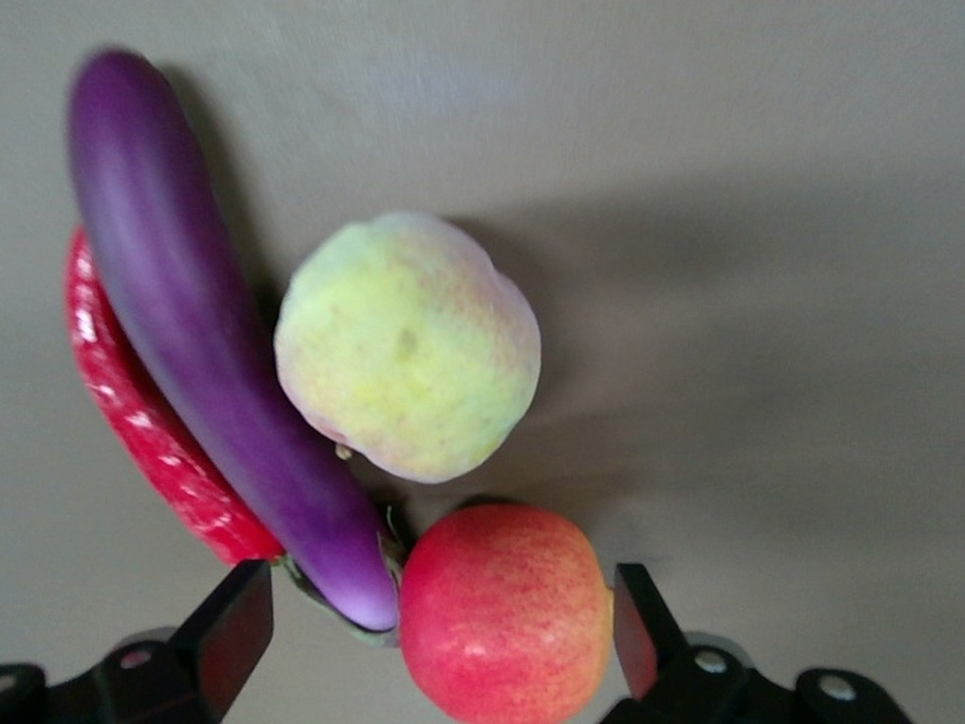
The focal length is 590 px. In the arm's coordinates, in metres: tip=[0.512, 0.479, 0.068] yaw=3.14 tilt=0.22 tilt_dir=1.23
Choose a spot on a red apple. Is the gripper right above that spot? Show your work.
Red apple: pixel (505, 616)
Spot straight below the gripper: (470, 455)
Gap right in the image ≈ 0.016 m
Gap up in the image ≈ -0.024 m
Image right, in the arm's axes = (cos(yaw), sin(yaw)) = (cos(3.14), sin(3.14)) = (-1.000, 0.002)
Image up, in the arm's axes = (-sin(yaw), cos(yaw)) = (-0.002, -1.000)
Move = gap right × image right + gap up × image up = 0.016 × (-1.000, 0.002) + (-0.024) × (-0.002, -1.000) = (-0.016, 0.024) m
Goal = tip + move = (0.512, 0.479) + (-0.016, 0.024) = (0.496, 0.503) m
Distance to move = √((-0.016)² + 0.024²) = 0.029 m
Lined up (within 0.02 m)? 0.029 ≥ 0.02, so no
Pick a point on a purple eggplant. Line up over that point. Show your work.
Purple eggplant: pixel (213, 347)
Spot straight below the gripper: (470, 455)
Gap right in the image ≈ -0.076 m
Gap up in the image ≈ 0.057 m
Image right, in the arm's axes = (cos(yaw), sin(yaw)) = (cos(3.14), sin(3.14)) = (-1.000, 0.002)
Image up, in the arm's axes = (-sin(yaw), cos(yaw)) = (-0.002, -1.000)
Move = gap right × image right + gap up × image up = -0.076 × (-1.000, 0.002) + 0.057 × (-0.002, -1.000) = (0.076, -0.057) m
Goal = tip + move = (0.512, 0.479) + (0.076, -0.057) = (0.588, 0.422) m
Distance to move = √(0.076² + (-0.057)²) = 0.095 m
Already lined up (within 0.02 m)? 0.095 ≥ 0.02, so no
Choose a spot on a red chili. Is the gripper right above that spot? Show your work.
Red chili: pixel (143, 430)
Spot straight below the gripper: (470, 455)
Gap right in the image ≈ -0.113 m
Gap up in the image ≈ 0.024 m
Image right, in the arm's axes = (cos(yaw), sin(yaw)) = (cos(3.14), sin(3.14)) = (-1.000, 0.002)
Image up, in the arm's axes = (-sin(yaw), cos(yaw)) = (-0.002, -1.000)
Move = gap right × image right + gap up × image up = -0.113 × (-1.000, 0.002) + 0.024 × (-0.002, -1.000) = (0.113, -0.024) m
Goal = tip + move = (0.512, 0.479) + (0.113, -0.024) = (0.625, 0.455) m
Distance to move = √(0.113² + (-0.024)²) = 0.116 m
Lined up (within 0.02 m)? 0.116 ≥ 0.02, so no
